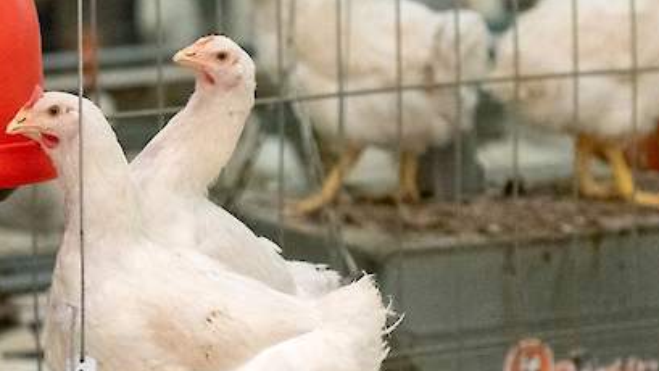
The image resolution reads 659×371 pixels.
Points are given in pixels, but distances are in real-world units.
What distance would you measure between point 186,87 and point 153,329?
8.86ft

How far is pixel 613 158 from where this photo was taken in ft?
15.8

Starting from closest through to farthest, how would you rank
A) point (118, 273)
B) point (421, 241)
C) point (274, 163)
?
point (118, 273), point (421, 241), point (274, 163)

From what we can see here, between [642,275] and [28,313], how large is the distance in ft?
4.91

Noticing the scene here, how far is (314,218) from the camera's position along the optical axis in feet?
15.3

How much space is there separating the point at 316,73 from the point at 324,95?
0.70 meters

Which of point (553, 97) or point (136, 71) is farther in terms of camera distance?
point (136, 71)

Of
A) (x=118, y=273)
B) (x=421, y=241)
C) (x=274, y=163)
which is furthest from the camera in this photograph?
(x=274, y=163)

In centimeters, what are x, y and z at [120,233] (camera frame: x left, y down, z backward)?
(25, 6, -306)

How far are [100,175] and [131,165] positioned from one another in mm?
280

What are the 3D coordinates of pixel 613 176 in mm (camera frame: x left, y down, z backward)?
(-541, -16, -4998)

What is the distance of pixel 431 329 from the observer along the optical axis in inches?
173

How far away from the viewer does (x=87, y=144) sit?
3.00 m

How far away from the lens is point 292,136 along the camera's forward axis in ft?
18.7

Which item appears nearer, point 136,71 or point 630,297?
point 630,297

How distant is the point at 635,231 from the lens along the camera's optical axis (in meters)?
4.61

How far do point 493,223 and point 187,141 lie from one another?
139 cm

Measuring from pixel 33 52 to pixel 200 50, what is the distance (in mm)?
461

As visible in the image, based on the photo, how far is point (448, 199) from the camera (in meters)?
4.76

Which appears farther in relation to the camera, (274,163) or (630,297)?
(274,163)

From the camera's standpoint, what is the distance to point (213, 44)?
10.5ft

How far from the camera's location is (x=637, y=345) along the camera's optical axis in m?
4.57

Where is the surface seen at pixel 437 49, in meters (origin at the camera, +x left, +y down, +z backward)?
(-0.19, -0.24, -4.60)
